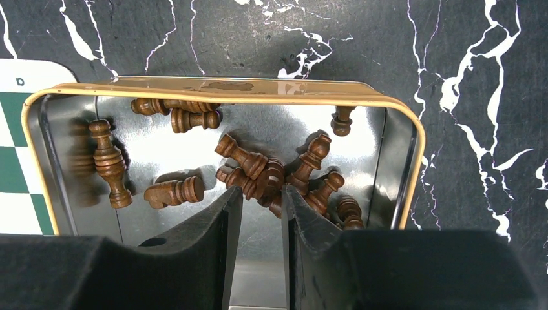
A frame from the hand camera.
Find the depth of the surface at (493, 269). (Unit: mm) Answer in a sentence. The z-distance from the camera to the surface at (493, 269) is 31 millimetres.
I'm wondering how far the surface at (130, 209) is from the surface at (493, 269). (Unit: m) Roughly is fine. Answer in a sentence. The straight-line distance between the surface at (493, 269) and the surface at (130, 209) is 0.21 metres.
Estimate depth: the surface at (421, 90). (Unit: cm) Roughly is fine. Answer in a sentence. The distance between the lens and the surface at (421, 90) is 17 centimetres.
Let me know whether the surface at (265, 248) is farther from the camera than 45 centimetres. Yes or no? No
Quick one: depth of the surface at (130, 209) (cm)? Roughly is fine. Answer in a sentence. The camera sees the surface at (130, 209) at a depth of 20 centimetres.
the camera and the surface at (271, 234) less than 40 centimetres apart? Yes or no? Yes
